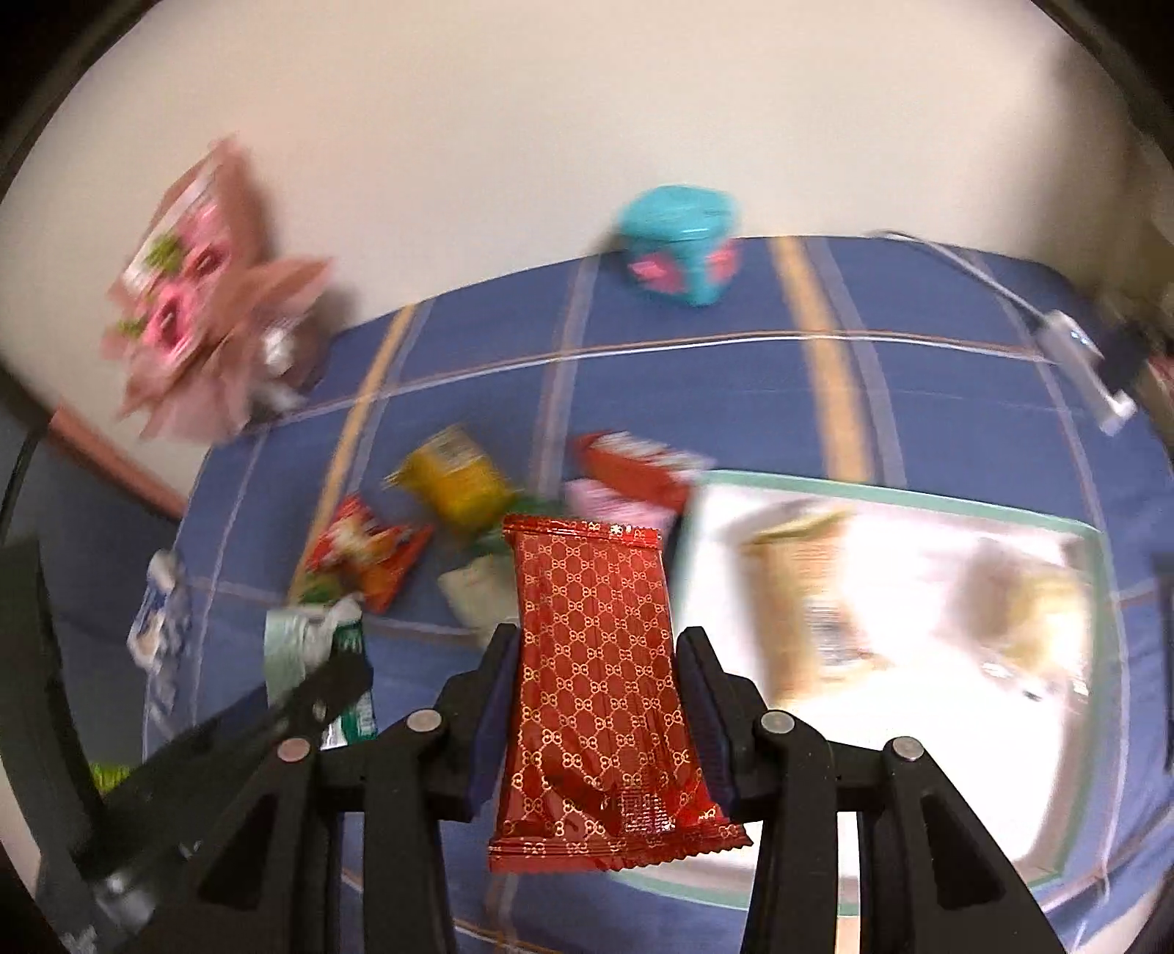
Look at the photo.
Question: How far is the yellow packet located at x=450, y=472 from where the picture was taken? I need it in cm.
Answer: 29.5

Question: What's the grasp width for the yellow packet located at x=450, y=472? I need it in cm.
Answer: 5.2

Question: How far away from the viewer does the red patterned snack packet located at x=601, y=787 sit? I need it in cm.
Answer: 9.7

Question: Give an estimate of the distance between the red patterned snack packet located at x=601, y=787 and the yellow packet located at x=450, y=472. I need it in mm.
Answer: 242

